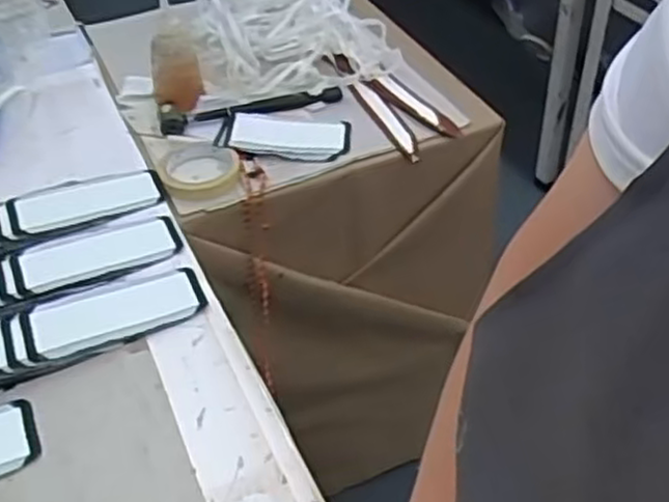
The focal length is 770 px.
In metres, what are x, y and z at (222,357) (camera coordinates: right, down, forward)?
(-0.102, 0.097, 0.718)

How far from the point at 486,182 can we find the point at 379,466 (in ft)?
1.989

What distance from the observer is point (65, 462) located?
0.652 metres

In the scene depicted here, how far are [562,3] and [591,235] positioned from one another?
5.165 ft

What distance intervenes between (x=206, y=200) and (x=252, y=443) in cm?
36.4

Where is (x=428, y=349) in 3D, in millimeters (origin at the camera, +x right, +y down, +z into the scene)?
(148, 153, 1200)

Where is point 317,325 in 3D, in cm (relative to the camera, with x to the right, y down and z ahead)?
(-2.2, 10.2, 107.2)

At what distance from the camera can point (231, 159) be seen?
96.3cm

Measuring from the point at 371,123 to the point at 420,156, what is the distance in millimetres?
81

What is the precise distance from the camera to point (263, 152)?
96.9 cm

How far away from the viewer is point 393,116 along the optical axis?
1011mm

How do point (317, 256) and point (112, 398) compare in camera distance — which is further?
point (317, 256)

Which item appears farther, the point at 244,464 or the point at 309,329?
the point at 309,329

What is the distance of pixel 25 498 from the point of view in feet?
2.071

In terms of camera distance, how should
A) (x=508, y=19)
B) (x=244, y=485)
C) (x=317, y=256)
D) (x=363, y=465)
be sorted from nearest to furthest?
(x=244, y=485)
(x=317, y=256)
(x=363, y=465)
(x=508, y=19)

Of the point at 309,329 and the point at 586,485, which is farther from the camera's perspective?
the point at 309,329

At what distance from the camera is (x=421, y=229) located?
1039 millimetres

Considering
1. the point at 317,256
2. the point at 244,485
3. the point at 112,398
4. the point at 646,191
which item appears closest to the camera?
the point at 646,191

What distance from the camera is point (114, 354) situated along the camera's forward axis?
733 mm

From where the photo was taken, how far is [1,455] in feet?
2.174

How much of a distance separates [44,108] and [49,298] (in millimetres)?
319

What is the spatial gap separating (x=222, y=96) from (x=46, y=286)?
0.386 m

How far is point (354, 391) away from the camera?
120.7cm
